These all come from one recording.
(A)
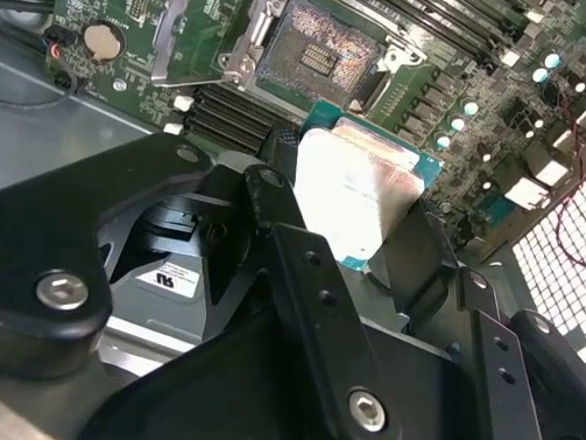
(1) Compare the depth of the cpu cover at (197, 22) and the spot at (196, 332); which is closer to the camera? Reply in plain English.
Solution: the spot at (196, 332)
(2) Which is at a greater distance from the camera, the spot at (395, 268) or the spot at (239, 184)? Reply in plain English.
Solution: I'd go with the spot at (395, 268).
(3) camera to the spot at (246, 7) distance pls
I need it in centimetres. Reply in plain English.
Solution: About 25.1cm.
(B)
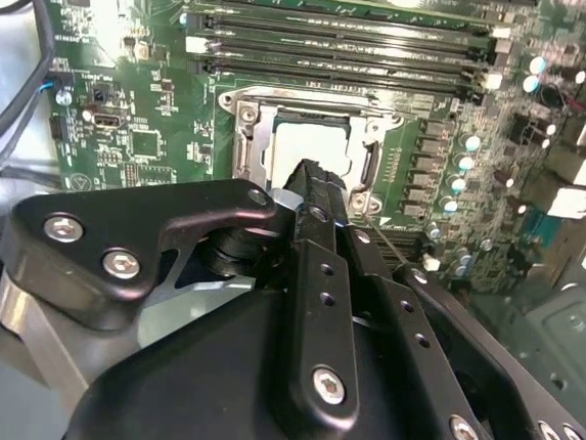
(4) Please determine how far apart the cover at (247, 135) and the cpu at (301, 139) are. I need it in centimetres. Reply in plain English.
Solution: Straight line: 3.0cm.
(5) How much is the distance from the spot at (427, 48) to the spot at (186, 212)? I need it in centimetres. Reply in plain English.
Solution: approx 17.3cm
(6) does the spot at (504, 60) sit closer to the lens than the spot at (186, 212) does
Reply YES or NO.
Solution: NO
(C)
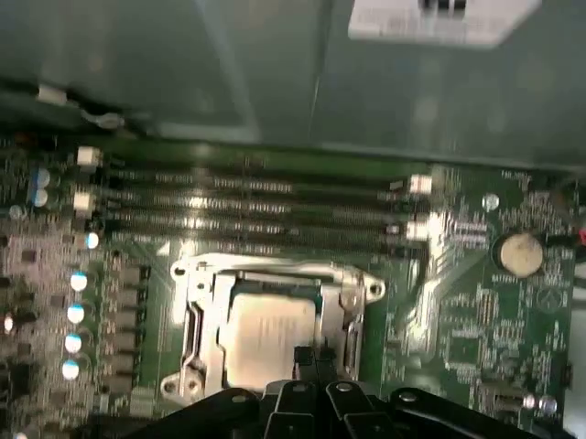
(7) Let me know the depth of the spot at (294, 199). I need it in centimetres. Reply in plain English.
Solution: 17.4cm or so.
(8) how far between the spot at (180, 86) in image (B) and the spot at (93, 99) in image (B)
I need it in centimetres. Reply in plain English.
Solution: That's roughly 4.5cm.
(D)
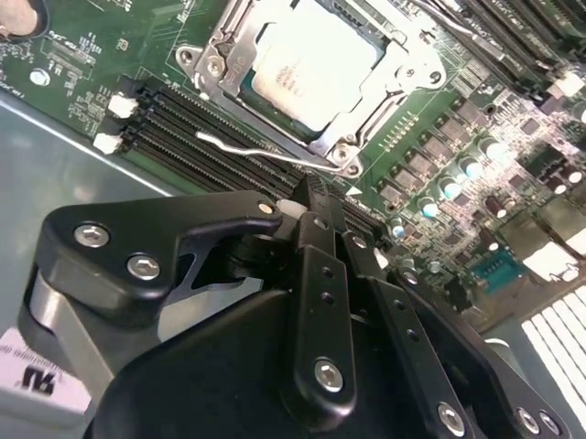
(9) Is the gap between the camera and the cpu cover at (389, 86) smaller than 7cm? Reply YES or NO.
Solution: NO
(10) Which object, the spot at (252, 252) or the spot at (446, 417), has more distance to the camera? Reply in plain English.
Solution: The spot at (252, 252) is farther.
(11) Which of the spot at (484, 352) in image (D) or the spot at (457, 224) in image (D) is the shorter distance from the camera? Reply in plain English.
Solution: Looks like the spot at (484, 352) in image (D).
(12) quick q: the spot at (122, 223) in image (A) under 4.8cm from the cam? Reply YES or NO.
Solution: NO
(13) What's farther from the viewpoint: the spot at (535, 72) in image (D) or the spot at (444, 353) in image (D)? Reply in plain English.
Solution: The spot at (535, 72) in image (D), I'd say.
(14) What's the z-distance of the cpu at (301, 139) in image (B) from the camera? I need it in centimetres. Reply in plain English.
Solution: Looks like 22.2cm.
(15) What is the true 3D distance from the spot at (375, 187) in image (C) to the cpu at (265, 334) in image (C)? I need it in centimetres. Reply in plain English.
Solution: About 8.6cm, straight-line.
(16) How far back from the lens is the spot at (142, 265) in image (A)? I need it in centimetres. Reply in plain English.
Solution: Depth: 9.9cm.
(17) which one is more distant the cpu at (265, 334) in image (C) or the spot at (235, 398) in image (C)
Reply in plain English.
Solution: I'd go with the cpu at (265, 334) in image (C).
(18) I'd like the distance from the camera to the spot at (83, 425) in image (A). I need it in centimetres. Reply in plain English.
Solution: Somewhere near 5.8cm.
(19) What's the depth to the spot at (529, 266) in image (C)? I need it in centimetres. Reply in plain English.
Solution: It's roughly 16.8cm from the lens.
